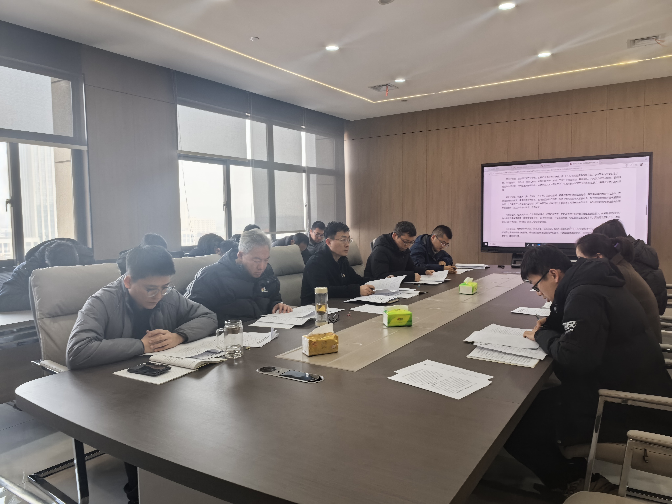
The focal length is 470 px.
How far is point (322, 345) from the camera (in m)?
2.018
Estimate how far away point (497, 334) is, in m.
2.199
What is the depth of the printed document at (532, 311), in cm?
283.7
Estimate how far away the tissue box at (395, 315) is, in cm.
254.1
